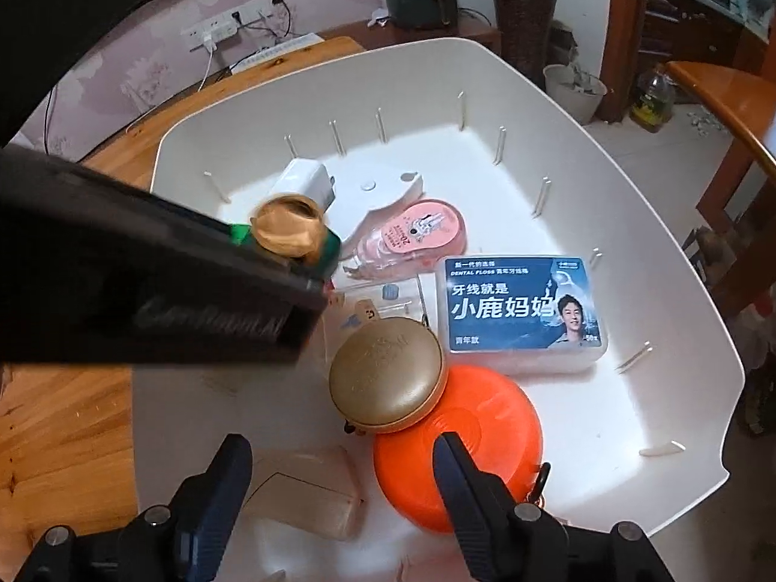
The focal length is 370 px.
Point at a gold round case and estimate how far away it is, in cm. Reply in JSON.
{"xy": [386, 377], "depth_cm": 14.5}
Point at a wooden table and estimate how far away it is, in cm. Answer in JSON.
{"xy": [56, 431], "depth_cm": 24.5}
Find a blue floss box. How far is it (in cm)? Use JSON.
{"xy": [518, 305], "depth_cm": 16.5}
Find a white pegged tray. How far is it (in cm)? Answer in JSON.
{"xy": [458, 50], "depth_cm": 20.0}
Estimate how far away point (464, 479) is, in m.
0.090
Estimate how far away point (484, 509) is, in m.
0.078
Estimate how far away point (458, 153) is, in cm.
25.4
